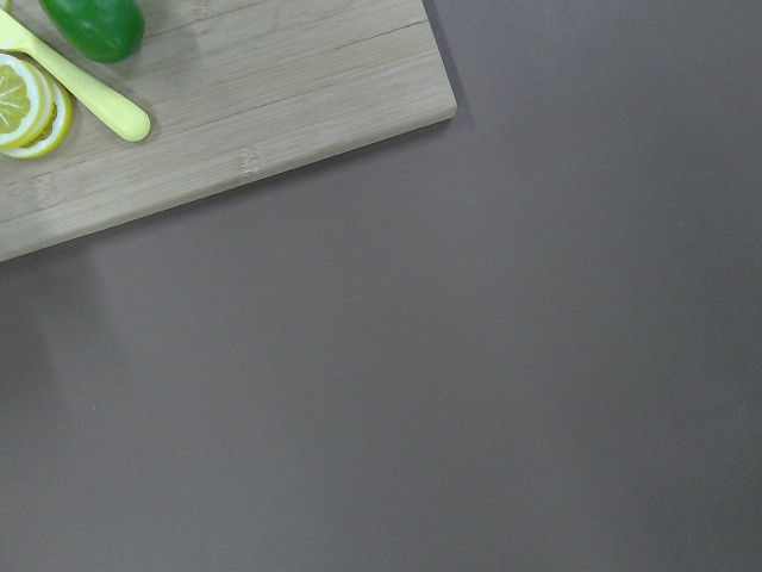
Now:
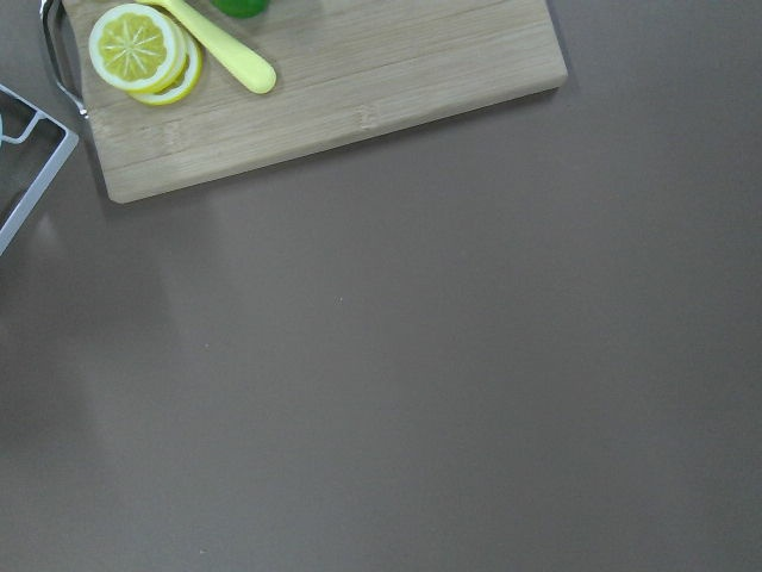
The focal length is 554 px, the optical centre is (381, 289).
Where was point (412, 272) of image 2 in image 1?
[308, 317]
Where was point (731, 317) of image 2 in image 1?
[638, 346]
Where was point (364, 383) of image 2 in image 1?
[264, 436]
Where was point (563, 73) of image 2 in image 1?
[452, 105]
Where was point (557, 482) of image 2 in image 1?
[468, 525]
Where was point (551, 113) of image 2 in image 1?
[445, 146]
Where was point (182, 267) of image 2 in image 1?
[65, 325]
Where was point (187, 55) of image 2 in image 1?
[54, 104]
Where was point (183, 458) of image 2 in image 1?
[77, 525]
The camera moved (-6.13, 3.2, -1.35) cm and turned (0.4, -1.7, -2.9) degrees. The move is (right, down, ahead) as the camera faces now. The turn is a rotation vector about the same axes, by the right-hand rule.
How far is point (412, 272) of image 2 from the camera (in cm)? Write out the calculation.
Same point in image 1: (308, 317)
Lens distortion: small
Corrected for the turn = (308, 317) rotated by (-0.4, 1.7, 2.9) degrees = (323, 317)
Disparity in x = 323 - 412 = -89 px
Pixels from centre = 323 - 381 = -58 px
Depth = (focal length * move right - pixels from centre * move ahead) / disparity = (554 * (-6.13) - (-58) * (-1.35)) / (-89) = (-3396.02 - 78.3) / (-89) = -3474.32 / (-89) = 39.0 cm
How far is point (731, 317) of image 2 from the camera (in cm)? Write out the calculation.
Same point in image 1: (638, 346)
Lens distortion: small
Corrected for the turn = (638, 346) rotated by (-0.4, 1.7, 2.9) degrees = (655, 364)
Disparity in x = 655 - 731 = -76 px
Pixels from centre = 655 - 381 = 274 px
Depth = (focal length * move right - pixels from centre * move ahead) / disparity = (554 * (-6.13) - 274 * (-1.35)) / (-76) = (-3396.02 - (-369.9)) / (-76) = -3026.12 / (-76) = 39.8 cm
